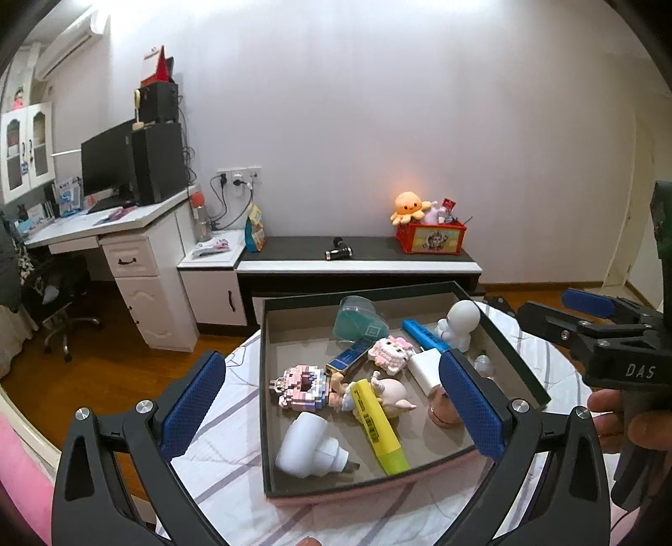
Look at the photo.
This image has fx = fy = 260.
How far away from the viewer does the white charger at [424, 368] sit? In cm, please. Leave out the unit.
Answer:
26.2
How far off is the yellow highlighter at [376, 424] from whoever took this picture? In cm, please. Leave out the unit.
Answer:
19.4
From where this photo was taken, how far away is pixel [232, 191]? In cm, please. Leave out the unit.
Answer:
124.6
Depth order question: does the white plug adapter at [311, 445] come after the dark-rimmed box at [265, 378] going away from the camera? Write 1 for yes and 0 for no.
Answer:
0
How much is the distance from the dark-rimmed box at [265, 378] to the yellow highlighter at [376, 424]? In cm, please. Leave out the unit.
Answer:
11.3
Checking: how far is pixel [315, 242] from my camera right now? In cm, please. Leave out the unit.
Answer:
133.2
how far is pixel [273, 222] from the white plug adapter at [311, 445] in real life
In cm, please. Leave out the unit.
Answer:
129.9
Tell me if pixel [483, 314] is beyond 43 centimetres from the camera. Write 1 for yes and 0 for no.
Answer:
0
